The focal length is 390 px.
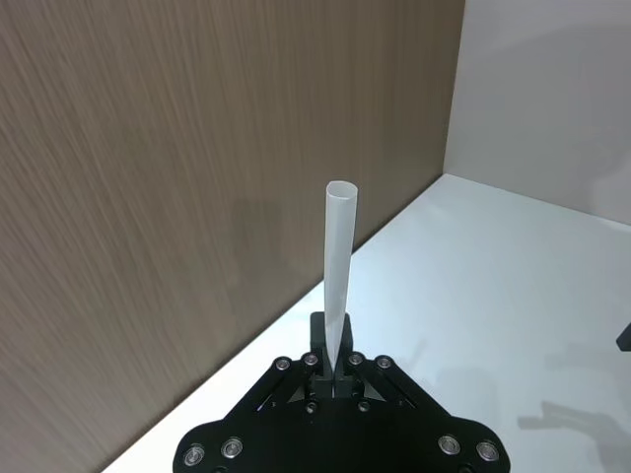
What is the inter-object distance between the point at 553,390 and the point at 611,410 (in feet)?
0.166

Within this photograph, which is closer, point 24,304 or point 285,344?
point 24,304

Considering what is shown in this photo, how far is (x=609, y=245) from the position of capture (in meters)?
0.584

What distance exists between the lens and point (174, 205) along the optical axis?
317 millimetres

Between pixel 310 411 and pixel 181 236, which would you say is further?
pixel 181 236

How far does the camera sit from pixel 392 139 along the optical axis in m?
0.561

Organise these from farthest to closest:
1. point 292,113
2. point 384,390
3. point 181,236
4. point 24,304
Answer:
point 292,113 → point 181,236 → point 24,304 → point 384,390

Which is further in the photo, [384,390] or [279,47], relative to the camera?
[279,47]

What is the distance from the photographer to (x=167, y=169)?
11.82 inches

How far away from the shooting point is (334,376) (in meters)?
0.157

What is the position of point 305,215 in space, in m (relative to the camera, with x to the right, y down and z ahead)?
(-0.011, -0.028, 0.464)

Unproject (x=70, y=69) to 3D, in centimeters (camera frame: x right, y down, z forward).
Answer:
(-14.4, -10.0, 22.6)

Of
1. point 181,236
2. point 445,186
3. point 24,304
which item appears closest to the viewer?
point 24,304

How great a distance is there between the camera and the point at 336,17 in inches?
14.85

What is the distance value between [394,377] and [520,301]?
1.386ft

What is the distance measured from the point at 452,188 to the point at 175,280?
0.557 m

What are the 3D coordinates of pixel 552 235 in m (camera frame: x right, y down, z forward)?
(0.377, -0.006, 0.609)

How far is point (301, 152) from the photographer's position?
0.415 meters

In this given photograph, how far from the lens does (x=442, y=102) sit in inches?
25.21

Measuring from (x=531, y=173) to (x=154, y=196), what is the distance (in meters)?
0.597

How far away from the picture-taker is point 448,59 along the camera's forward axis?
0.593m

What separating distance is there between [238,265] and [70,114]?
0.212m
